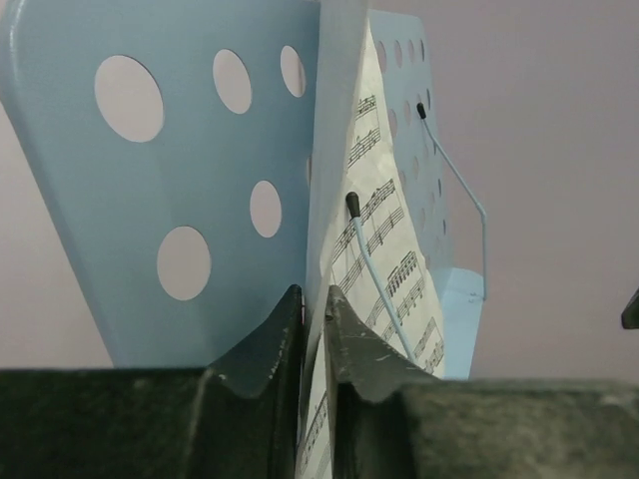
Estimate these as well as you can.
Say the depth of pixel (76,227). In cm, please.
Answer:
9.1 cm
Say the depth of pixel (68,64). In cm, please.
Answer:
9.0 cm
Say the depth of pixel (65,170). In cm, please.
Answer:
8.9 cm
